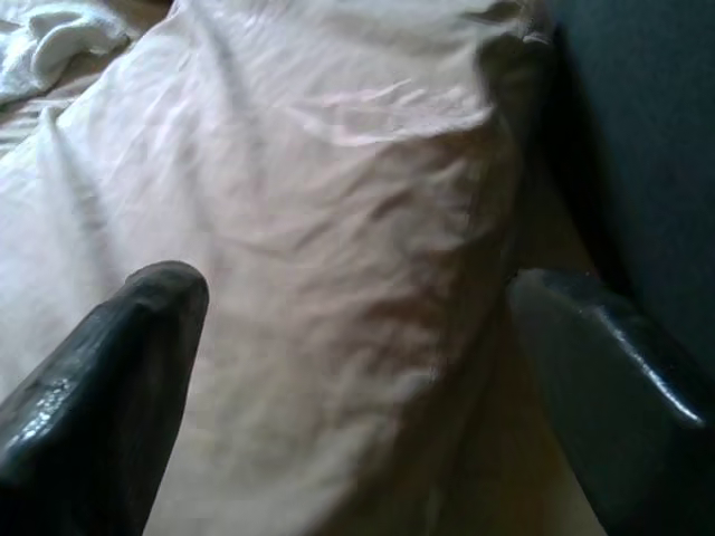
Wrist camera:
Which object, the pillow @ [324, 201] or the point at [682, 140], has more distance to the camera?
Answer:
Farther: the point at [682, 140]
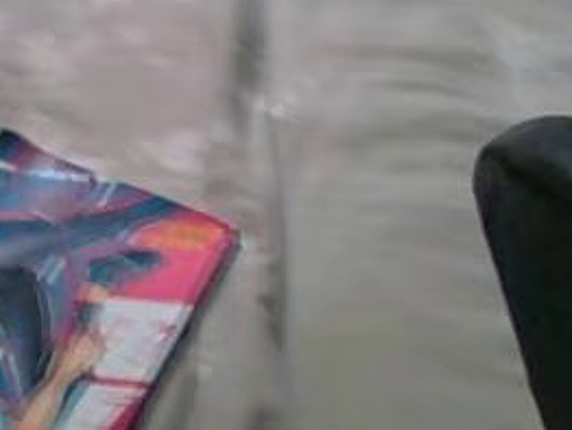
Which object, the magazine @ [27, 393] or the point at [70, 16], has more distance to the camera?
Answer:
Farther: the point at [70, 16]
